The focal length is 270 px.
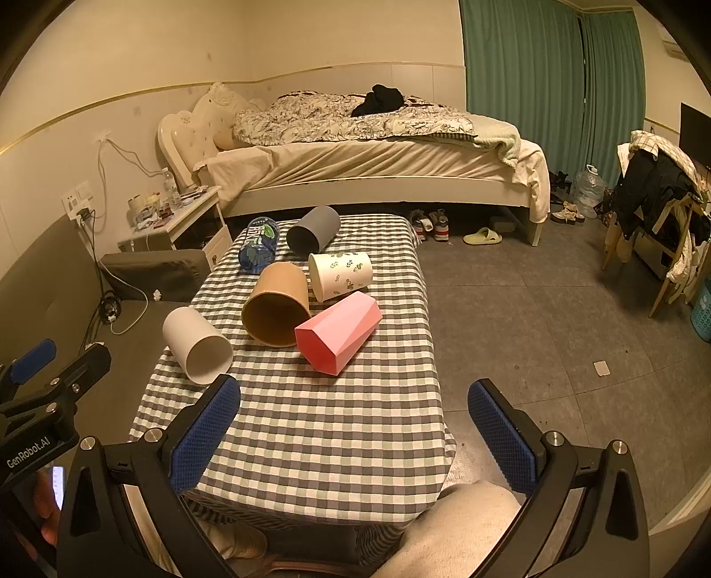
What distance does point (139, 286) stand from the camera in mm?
791

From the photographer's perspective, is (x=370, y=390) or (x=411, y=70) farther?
(x=411, y=70)

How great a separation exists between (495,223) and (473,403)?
168.5cm

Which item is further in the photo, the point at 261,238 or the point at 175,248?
the point at 175,248

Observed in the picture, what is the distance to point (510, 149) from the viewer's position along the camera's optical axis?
3.423 feet

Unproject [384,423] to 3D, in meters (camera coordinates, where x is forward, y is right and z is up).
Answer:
(0.264, 0.030, -0.129)

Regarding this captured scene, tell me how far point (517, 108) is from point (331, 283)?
3.113 metres

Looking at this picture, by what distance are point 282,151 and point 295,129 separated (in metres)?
0.227

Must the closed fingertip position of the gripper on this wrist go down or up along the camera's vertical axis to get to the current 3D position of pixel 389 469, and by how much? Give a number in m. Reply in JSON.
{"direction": "down", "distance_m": 0.127}

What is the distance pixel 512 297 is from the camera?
1099 millimetres

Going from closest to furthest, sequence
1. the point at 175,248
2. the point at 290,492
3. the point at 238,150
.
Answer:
1. the point at 290,492
2. the point at 175,248
3. the point at 238,150

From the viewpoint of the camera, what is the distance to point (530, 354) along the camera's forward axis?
0.865m

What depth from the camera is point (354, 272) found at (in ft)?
1.269

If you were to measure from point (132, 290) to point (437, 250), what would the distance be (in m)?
1.449

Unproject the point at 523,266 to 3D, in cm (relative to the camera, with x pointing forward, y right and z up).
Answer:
(126.3, 89.7, 17.4)

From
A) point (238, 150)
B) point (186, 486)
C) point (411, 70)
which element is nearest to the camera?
point (186, 486)

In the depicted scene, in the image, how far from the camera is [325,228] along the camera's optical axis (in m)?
0.489

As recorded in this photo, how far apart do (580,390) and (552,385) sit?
0.131 meters

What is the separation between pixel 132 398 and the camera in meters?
0.507

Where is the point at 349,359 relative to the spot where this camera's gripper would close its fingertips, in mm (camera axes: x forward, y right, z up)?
(177, -8, -32)

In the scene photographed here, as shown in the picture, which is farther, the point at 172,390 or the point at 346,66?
the point at 346,66

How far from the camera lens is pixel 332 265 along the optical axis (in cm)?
37.4

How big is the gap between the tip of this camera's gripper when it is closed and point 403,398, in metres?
0.177

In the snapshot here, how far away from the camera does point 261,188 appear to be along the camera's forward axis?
1.322 metres

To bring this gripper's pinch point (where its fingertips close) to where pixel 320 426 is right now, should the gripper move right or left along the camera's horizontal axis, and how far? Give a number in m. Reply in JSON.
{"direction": "left", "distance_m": 0.038}

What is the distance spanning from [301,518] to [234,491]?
0.241 ft

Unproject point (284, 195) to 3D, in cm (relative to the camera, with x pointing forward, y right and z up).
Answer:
(133.3, -37.3, 54.3)
